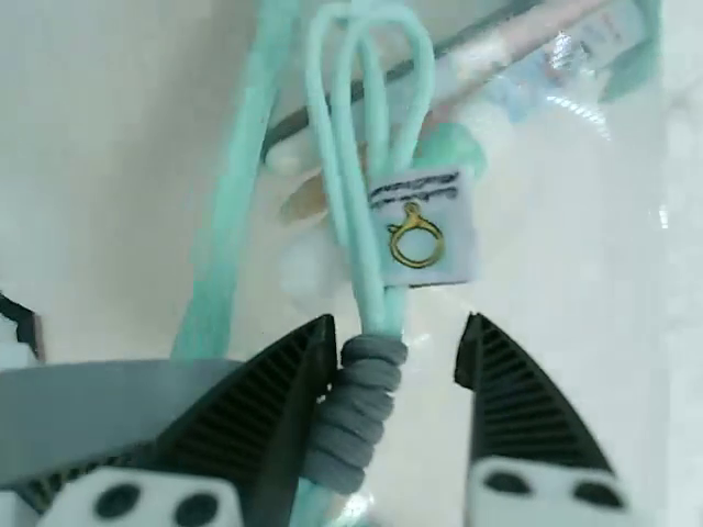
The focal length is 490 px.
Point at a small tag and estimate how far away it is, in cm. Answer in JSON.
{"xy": [421, 209], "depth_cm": 12.9}
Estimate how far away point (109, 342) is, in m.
0.238
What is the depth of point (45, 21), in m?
0.190
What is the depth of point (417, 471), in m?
0.257
